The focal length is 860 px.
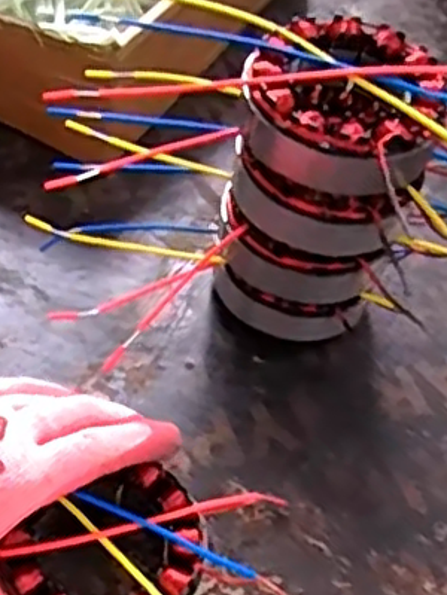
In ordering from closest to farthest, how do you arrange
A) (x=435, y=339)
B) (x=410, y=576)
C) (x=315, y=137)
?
1. (x=315, y=137)
2. (x=410, y=576)
3. (x=435, y=339)

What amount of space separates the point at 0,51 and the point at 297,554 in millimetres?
318

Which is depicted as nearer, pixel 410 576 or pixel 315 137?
pixel 315 137

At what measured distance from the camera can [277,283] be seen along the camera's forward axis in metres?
0.435

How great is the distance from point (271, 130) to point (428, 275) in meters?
0.188

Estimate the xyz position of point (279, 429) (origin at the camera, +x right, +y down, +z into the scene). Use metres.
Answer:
(0.028, 0.067, 0.439)

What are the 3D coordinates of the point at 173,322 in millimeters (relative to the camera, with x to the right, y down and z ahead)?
(-28, 13, 470)

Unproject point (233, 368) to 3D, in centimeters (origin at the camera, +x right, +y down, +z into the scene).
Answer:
(0.5, 3.8, 46.3)

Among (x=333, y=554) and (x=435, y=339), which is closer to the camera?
(x=333, y=554)

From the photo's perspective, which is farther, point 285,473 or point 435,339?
point 435,339

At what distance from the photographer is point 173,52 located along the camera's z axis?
511 mm

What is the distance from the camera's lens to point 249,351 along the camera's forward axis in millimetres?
461

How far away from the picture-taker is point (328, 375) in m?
0.464

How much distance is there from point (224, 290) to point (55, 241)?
3.90 inches

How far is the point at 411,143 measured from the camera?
1.184 ft

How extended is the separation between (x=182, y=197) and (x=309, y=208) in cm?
16.0

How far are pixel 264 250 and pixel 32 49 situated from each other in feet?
0.582

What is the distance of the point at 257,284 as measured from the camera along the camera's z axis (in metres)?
0.442

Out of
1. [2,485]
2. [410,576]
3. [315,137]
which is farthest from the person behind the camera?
[410,576]

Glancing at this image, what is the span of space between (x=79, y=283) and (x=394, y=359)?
176 millimetres

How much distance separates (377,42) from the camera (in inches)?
15.74

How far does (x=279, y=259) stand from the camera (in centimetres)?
41.7

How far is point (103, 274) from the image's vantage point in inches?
19.07
